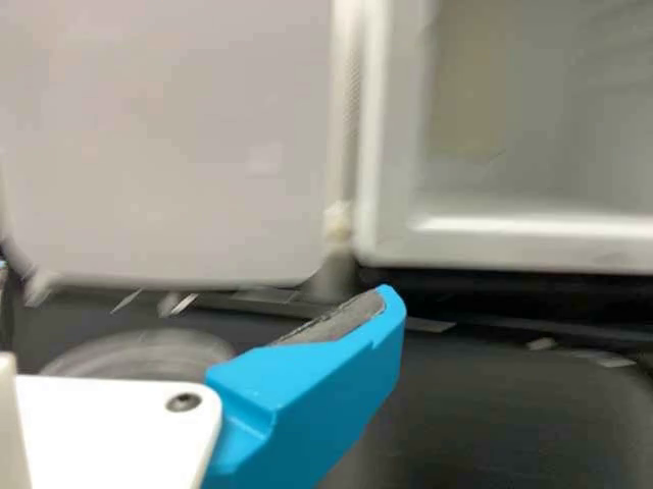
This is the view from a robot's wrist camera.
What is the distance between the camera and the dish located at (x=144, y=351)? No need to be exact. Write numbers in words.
Three hundred thirty-two millimetres
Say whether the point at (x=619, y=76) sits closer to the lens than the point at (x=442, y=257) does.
Nope
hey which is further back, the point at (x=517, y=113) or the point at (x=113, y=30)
The point at (x=517, y=113)
